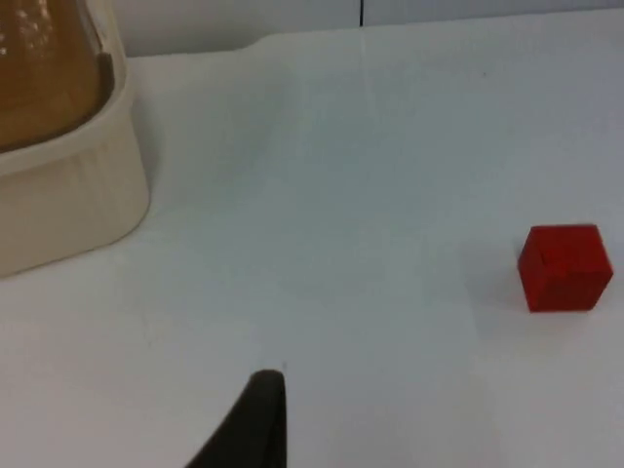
* **the red block at x=565, y=268 width (real):** 70 mm
* **the red block at x=565, y=268 depth estimate:** 443 mm
